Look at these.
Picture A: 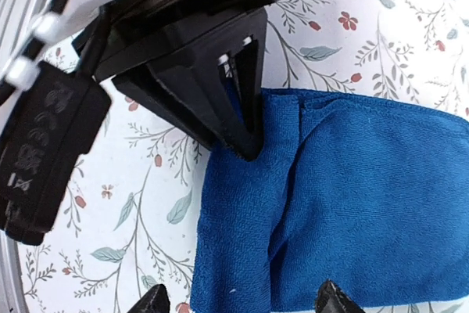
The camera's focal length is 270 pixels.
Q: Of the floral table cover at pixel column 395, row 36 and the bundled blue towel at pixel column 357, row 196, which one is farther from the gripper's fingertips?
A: floral table cover
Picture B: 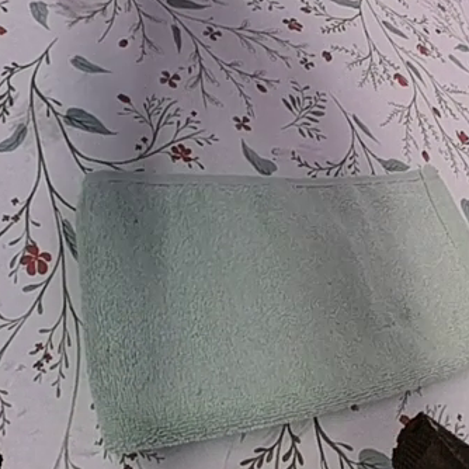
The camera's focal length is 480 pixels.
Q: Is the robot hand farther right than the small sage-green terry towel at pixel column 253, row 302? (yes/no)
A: No.
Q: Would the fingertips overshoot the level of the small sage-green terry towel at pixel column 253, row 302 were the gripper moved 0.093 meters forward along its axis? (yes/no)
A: No.
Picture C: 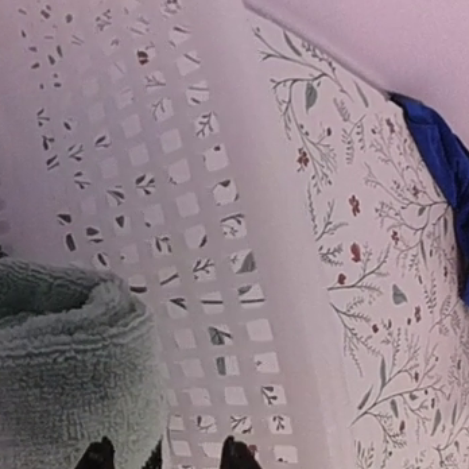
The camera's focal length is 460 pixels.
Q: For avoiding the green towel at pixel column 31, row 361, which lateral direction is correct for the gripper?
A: right
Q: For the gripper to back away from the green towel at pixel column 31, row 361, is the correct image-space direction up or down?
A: down
